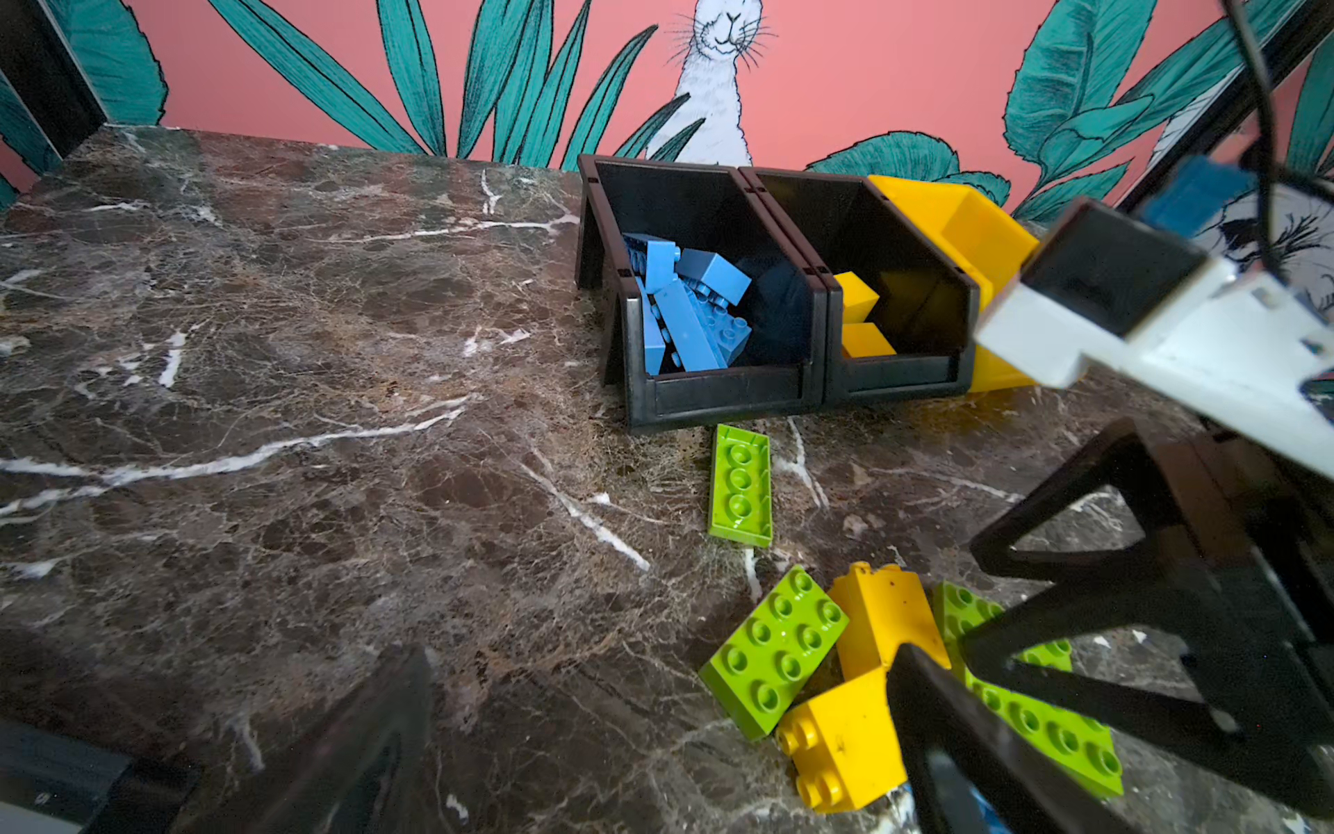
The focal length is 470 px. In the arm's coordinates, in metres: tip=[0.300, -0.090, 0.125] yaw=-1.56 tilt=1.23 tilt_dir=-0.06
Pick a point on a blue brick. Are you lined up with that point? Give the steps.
Blue brick: at (706, 267)
Going straight down, the gripper lands at: (589, 769)
Gap right in the picture ≈ 0.050 m
Gap up in the picture ≈ 0.239 m
Picture right, in the arm's axes = (cos(yaw), sin(yaw)) = (cos(-1.56), sin(-1.56)) = (0.011, -1.000)
Picture up, in the arm's axes = (-sin(yaw), cos(yaw)) = (1.000, 0.011)
Move = gap right × picture right + gap up × picture up = 0.050 × (0.011, -1.000) + 0.239 × (1.000, 0.011) = (0.240, -0.047) m
Target = tip + move = (0.300, -0.090) + (0.240, -0.047) = (0.540, -0.137) m
Length of the move = √(0.240² + (-0.047)²) = 0.245 m
Lined up (within 0.02 m)? 0.245 ≥ 0.02, so no
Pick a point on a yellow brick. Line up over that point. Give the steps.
Yellow brick: at (859, 297)
Going straight down, the gripper lands at: (589, 769)
Gap right in the picture ≈ 0.178 m
Gap up in the picture ≈ 0.268 m
Picture right, in the arm's axes = (cos(yaw), sin(yaw)) = (cos(-1.56), sin(-1.56)) = (0.011, -1.000)
Picture up, in the arm's axes = (-sin(yaw), cos(yaw)) = (1.000, 0.011)
Move = gap right × picture right + gap up × picture up = 0.178 × (0.011, -1.000) + 0.268 × (1.000, 0.011) = (0.270, -0.175) m
Target = tip + move = (0.300, -0.090) + (0.270, -0.175) = (0.570, -0.265) m
Length of the move = √(0.270² + (-0.175)²) = 0.322 m
Lined up already (within 0.02 m)? 0.322 ≥ 0.02, so no
